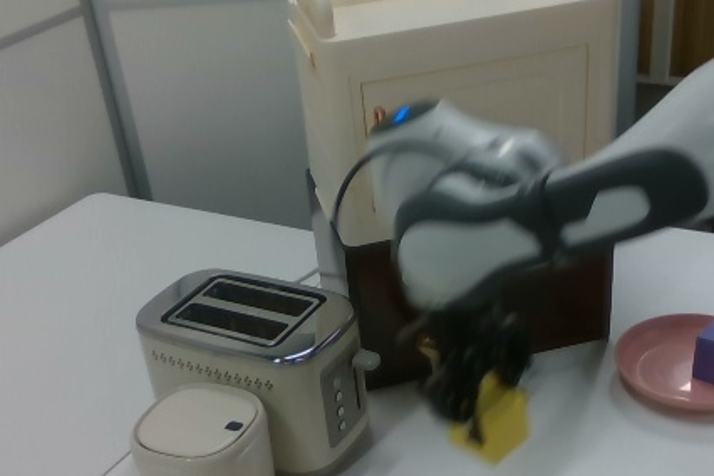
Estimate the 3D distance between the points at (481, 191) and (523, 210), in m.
0.065
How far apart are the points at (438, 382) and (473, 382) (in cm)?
3.7
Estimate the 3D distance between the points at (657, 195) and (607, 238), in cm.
5.0
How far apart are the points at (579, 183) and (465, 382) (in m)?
0.342
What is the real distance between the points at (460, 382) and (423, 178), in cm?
22.5
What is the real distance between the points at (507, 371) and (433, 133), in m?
0.280
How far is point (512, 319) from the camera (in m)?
1.035
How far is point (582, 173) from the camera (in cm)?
70.2
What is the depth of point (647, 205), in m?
0.682
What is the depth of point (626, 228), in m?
0.700
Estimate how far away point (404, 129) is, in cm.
85.6
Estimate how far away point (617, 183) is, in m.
0.685
